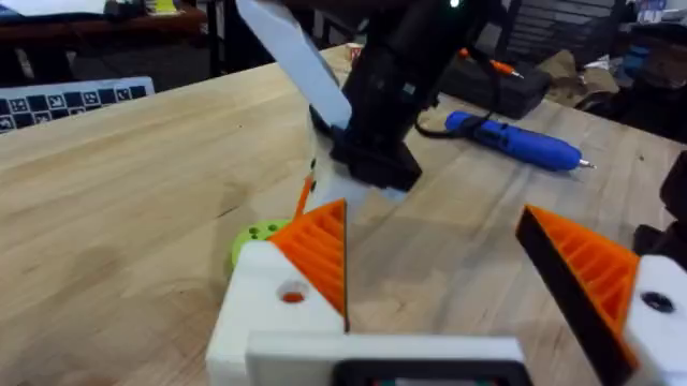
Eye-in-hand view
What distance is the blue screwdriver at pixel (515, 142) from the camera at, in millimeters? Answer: It's roughly 600 millimeters from the lens.
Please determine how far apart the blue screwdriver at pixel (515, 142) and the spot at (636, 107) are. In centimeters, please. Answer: Approximately 111.0 centimeters.
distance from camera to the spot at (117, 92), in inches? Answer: Around 56.1 inches.
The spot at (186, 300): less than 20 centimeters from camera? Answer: nope
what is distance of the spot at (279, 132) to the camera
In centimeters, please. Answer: Looks like 59.6 centimeters.
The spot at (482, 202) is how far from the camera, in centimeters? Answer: Looks like 51.0 centimeters.
